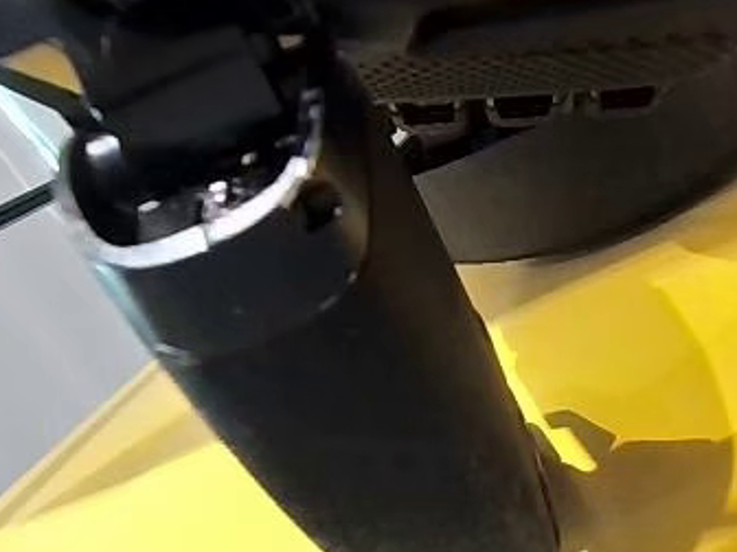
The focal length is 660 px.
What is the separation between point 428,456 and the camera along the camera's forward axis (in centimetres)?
7.6

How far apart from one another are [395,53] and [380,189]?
0.014 m

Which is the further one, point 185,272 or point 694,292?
point 694,292

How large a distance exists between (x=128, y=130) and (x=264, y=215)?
0.054 feet

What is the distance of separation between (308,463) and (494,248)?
0.452 ft

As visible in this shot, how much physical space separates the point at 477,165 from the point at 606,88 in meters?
0.105

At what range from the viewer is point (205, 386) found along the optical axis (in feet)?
0.225

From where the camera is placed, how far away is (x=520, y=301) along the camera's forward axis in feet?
0.623

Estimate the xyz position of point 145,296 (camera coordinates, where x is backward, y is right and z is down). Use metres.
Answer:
(-0.063, -0.020, 0.002)

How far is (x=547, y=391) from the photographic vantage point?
0.493 feet

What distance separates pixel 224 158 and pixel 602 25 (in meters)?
0.038

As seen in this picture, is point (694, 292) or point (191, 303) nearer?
point (191, 303)

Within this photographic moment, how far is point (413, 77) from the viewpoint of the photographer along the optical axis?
0.070 m

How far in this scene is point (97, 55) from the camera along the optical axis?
63 mm

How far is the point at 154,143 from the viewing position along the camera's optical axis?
65 mm

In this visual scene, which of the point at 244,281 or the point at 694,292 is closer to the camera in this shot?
the point at 244,281

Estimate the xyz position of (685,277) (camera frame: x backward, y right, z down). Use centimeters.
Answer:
(-16.0, 8.0, 0.0)

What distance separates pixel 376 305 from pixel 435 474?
0.080ft

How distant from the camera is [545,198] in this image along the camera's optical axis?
0.180m

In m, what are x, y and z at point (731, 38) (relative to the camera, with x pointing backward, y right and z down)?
(-0.060, 0.035, -0.023)

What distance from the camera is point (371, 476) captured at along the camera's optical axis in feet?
0.248
